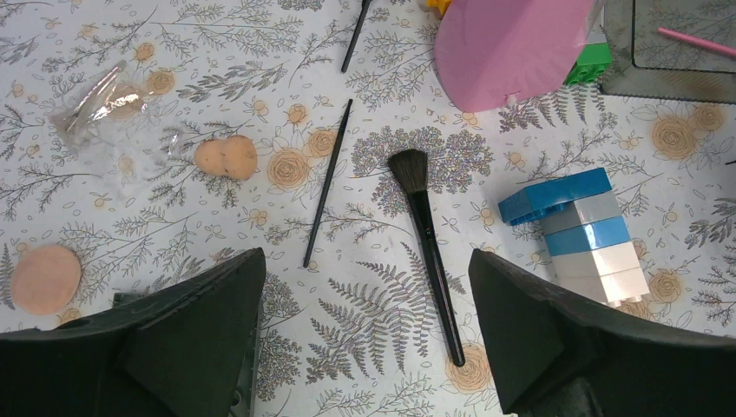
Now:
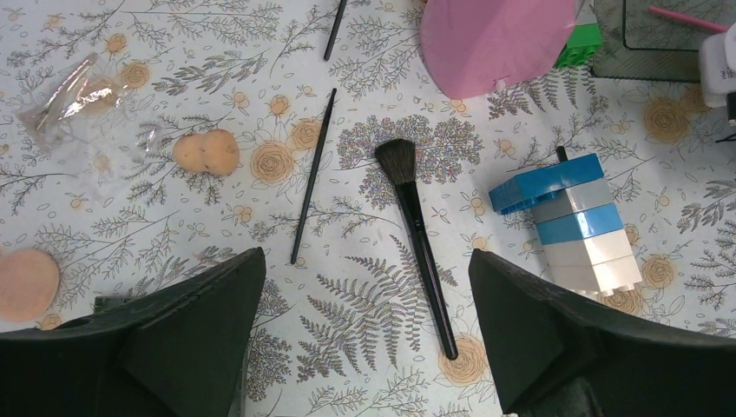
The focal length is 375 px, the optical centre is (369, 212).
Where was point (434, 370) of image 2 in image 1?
[441, 376]
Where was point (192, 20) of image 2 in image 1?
[216, 31]
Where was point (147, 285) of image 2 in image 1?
[163, 283]
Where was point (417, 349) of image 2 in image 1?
[424, 355]
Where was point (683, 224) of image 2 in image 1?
[691, 240]
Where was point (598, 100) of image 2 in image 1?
[607, 116]
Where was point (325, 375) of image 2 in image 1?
[333, 378]
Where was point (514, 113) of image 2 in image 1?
[524, 127]
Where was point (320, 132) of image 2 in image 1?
[336, 140]
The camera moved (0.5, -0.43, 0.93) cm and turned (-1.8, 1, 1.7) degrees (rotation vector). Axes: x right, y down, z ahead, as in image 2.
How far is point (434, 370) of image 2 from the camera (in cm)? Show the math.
Match in image 1: (441, 376)
Lens distortion: small
Without the rotation = (441, 376) rotated by (1.8, -1, -1.7) degrees = (438, 360)
Shift in y = 360 − 370 = -10 px
Pixels from centre = 360 − 212 = 148 px
Depth = (focal length × move down − pixels from centre × move ahead) / shift = (375 × (-0.43) − 148 × 0.93) / (-10) = (-161.25 − 137.64) / (-10) = -298.89 / (-10) = 29.9 cm
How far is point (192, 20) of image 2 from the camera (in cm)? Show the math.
Match in image 1: (216, 31)
Lens distortion: small
Without the rotation = (216, 31) rotated by (1.8, -1, -1.7) degrees = (200, 20)
Shift in x = 200 − 192 = 8 px, too small to triangulate
Depth by eye ≈ 36.1 cm
